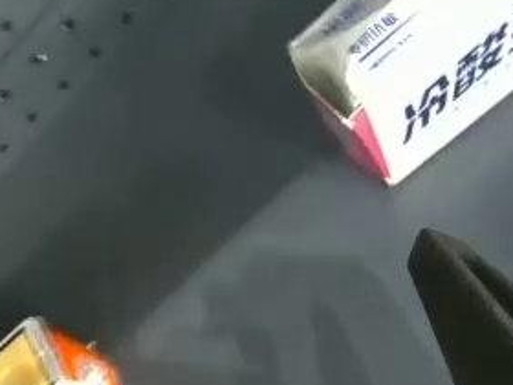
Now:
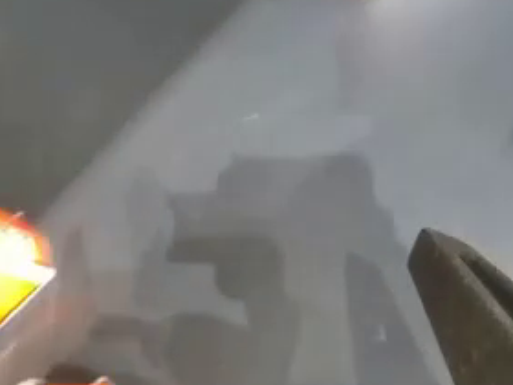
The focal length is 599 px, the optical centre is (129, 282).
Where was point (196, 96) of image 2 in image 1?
[249, 254]
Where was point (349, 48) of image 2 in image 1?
[378, 227]
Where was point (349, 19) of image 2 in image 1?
[378, 203]
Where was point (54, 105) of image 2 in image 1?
[123, 250]
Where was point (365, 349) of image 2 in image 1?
out of view
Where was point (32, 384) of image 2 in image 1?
out of view
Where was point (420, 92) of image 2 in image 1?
hidden
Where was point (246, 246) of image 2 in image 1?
out of view
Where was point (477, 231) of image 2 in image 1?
out of view
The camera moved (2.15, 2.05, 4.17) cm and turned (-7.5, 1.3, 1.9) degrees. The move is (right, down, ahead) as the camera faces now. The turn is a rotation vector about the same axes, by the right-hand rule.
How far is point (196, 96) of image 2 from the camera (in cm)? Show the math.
In image 1: (249, 254)
Lens distortion: small
With the camera's turn undone = (249, 254) rotated by (7.5, -1.3, -1.9) degrees = (234, 171)
Disparity in y = 171 - 96 = 75 px
Pixels from centre = 171 - 282 = -111 px
Depth = (focal length * move down - pixels from centre * move ahead) / disparity = (599 * 2.05 - (-111) * 4.17) / 75 = (1227.95 - (-462.87)) / 75 = 1690.82 / 75 = 22.5 cm
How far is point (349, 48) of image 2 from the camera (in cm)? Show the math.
In image 1: (378, 227)
Lens distortion: small
With the camera's turn undone = (378, 227) rotated by (7.5, -1.3, -1.9) degrees = (364, 139)
Disparity in y = 139 - 48 = 91 px
Pixels from centre = 139 - 282 = -143 px
Depth = (focal length * move down - pixels from centre * move ahead) / disparity = (599 * 2.05 - (-143) * 4.17) / 91 = (1227.95 - (-596.31)) / 91 = 1824.26 / 91 = 20.0 cm
